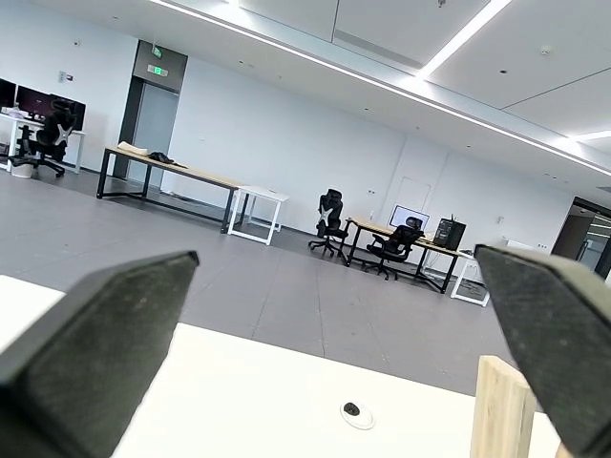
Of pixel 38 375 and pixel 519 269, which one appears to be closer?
pixel 38 375

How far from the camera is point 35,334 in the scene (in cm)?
4.7

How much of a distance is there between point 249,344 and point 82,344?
534mm

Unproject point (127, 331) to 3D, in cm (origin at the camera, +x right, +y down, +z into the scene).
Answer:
(-4.1, 1.9, 6.1)

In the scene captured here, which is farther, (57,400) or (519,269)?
(519,269)

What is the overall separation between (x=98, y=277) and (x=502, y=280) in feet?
0.321

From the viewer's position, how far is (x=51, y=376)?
0.045 metres

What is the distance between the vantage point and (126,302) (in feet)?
0.198

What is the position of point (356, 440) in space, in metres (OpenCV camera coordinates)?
(0.048, 0.287, 0.422)

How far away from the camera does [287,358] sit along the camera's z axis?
53.9 centimetres

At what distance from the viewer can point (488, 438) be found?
23.2 centimetres

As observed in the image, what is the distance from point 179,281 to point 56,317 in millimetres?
32

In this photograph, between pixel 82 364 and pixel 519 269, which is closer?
pixel 82 364

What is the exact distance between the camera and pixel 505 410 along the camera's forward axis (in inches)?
8.75

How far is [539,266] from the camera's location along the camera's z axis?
0.219 feet

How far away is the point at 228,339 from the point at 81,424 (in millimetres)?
532

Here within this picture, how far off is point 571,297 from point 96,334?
0.092 m

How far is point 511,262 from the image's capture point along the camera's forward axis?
0.076 meters

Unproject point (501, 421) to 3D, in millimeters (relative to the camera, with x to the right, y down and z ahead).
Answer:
(138, 138, 223)

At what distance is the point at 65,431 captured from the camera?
0.048 m
